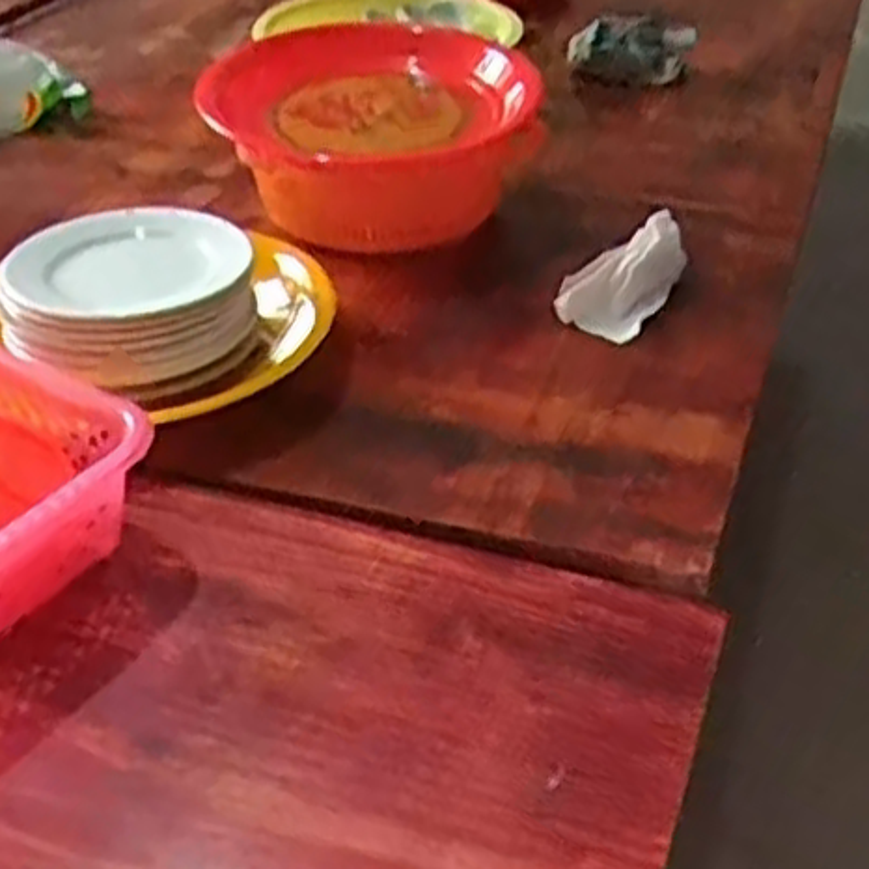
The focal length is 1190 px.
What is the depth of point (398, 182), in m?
0.87
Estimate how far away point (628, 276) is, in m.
0.80
